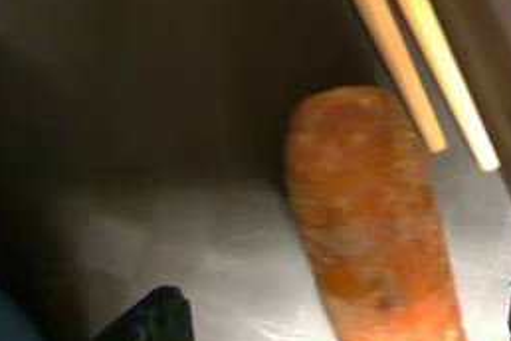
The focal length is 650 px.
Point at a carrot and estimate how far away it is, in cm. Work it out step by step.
Pixel: (357, 163)
Endpoints: (317, 286), (445, 259)
Apparent span = √((445 − 317)² + (286 − 259)²) = 131 px
Physical span ≈ 2.4 cm
Distance from the camera = focal length × physical span / apparent span = 650 × 2.4 / 131 = 11.9 cm
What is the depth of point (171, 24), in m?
0.134
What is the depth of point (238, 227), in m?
0.138
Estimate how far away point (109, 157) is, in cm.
13.5
